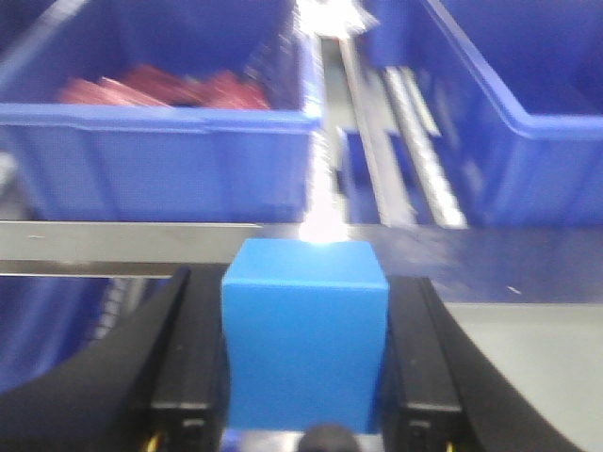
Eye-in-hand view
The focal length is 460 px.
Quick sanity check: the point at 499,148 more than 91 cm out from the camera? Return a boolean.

false

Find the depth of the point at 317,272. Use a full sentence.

The point at 317,272 is at a depth of 10.1 cm.

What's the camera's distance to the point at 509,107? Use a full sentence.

In this image, the depth of the point at 509,107 is roughly 48.4 cm.

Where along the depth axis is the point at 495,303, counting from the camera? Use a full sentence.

Along the camera's viewing axis, the point at 495,303 is 40.4 cm out.

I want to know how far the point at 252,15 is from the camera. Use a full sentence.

The camera is separated from the point at 252,15 by 81.3 cm.

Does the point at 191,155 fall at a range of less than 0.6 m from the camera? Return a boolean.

true

